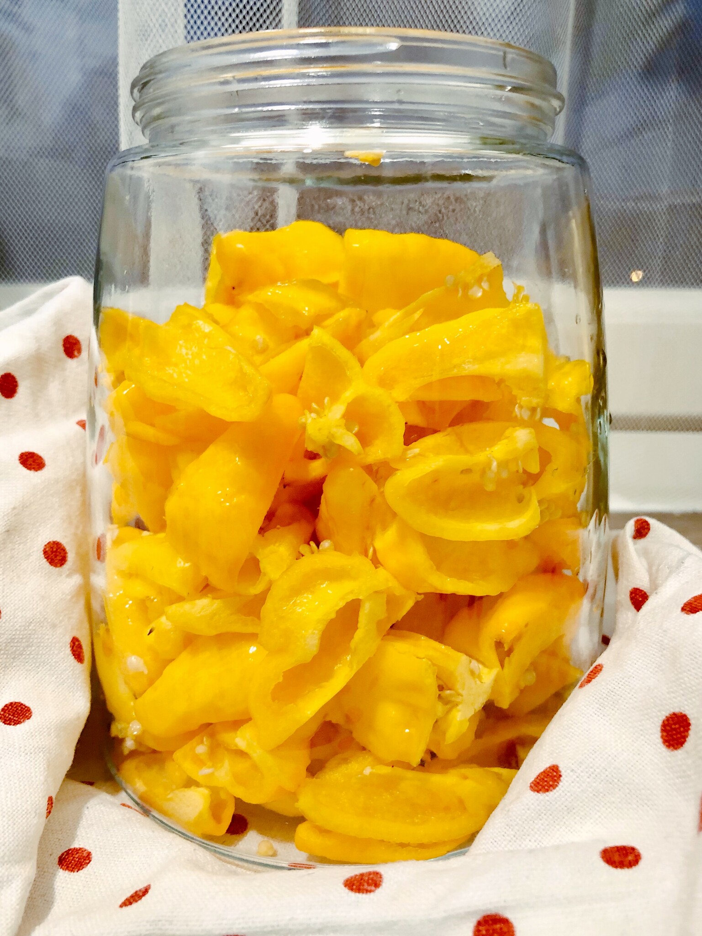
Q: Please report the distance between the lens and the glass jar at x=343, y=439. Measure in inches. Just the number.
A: 9.7
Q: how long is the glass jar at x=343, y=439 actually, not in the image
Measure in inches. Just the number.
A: 7.3
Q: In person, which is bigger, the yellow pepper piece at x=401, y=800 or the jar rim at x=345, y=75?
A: jar rim
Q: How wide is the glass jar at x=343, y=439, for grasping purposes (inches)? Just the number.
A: 4.5
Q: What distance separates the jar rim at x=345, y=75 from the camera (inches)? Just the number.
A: 10.4
